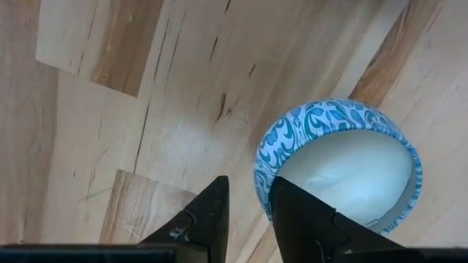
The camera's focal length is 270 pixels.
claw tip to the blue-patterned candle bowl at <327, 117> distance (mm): 42
